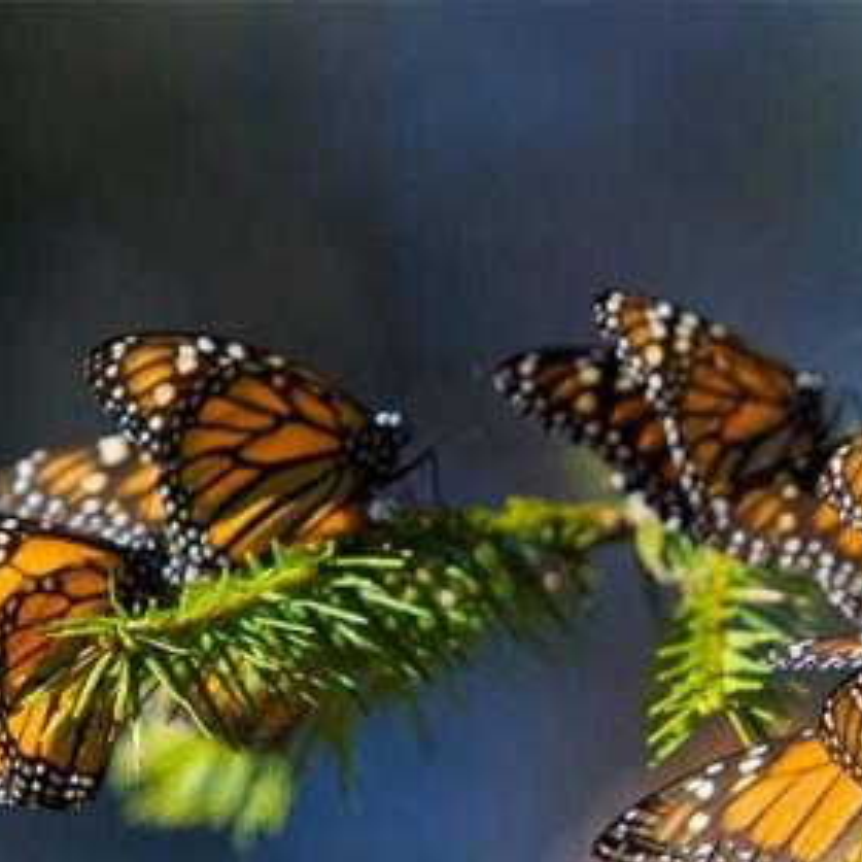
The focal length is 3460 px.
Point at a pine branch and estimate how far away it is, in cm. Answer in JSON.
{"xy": [316, 647], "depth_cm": 55.0}
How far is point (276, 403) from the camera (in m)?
0.617
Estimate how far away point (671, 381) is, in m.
0.590
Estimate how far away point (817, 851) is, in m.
0.516
